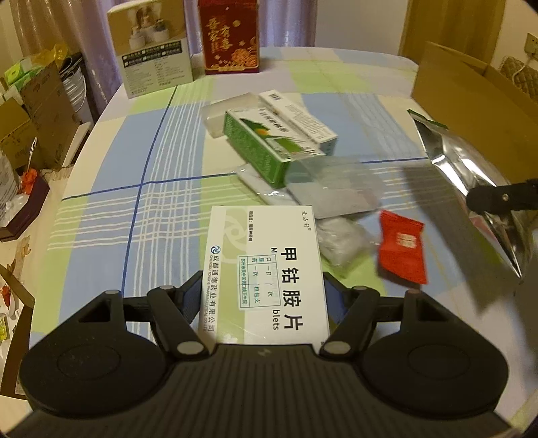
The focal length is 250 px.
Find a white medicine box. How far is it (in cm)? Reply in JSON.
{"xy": [266, 273], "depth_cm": 13.7}
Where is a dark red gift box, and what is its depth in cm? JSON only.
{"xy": [229, 37], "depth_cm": 36.4}
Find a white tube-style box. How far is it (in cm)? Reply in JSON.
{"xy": [299, 118], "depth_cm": 26.3}
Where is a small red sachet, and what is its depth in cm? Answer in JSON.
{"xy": [402, 248], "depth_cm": 18.6}
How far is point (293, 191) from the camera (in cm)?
22.3
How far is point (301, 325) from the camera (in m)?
0.118
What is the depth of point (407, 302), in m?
0.078
